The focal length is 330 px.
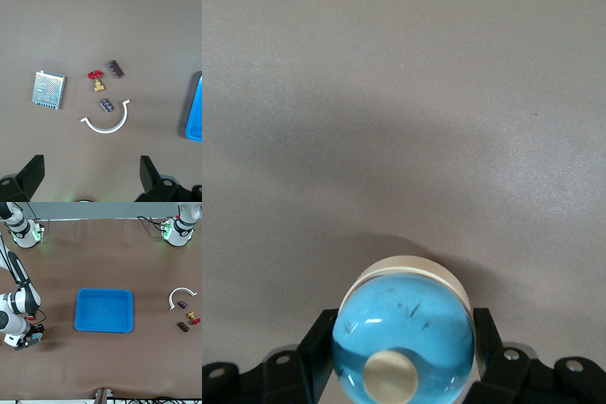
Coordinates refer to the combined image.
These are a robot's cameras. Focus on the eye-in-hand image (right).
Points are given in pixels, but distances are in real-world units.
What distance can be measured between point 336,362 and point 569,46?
17.9cm

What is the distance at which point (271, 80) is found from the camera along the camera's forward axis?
0.17 metres

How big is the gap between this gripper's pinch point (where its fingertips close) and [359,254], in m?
0.04

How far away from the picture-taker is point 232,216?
187mm

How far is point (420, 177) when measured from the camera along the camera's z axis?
0.17m

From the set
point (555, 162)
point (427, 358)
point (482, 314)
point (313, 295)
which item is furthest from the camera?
point (313, 295)

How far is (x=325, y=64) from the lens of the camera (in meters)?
0.17

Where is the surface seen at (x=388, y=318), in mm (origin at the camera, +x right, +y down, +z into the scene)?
(-5, 42, 118)

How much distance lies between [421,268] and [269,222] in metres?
0.10

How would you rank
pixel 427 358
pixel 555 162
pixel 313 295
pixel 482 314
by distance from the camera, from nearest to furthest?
pixel 427 358 < pixel 482 314 < pixel 555 162 < pixel 313 295

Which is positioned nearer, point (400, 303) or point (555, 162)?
point (400, 303)

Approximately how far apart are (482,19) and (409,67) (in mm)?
43

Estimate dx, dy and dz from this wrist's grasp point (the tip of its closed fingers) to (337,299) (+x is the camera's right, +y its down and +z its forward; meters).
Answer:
(-0.038, -0.006, 0.022)

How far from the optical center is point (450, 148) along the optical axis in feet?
0.55

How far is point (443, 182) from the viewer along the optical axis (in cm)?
17.1

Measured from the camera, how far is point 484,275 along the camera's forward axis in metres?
0.17

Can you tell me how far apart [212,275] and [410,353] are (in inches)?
5.40

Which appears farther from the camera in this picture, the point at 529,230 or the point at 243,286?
the point at 243,286

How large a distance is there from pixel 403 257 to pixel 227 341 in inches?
4.88

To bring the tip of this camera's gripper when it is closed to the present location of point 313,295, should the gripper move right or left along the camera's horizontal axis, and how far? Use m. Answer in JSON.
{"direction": "left", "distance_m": 0.052}

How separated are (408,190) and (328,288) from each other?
0.235 feet

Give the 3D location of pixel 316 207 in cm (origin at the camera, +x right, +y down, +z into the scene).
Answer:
(-4.7, 0.3, 18.1)

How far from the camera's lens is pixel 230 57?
0.17m

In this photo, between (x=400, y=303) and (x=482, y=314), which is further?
(x=482, y=314)

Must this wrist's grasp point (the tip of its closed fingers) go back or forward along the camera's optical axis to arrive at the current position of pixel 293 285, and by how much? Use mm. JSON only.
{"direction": "forward", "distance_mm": 24}

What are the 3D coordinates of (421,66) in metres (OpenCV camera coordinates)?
(0.009, -0.069, 0.165)

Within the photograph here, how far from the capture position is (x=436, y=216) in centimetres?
17.4
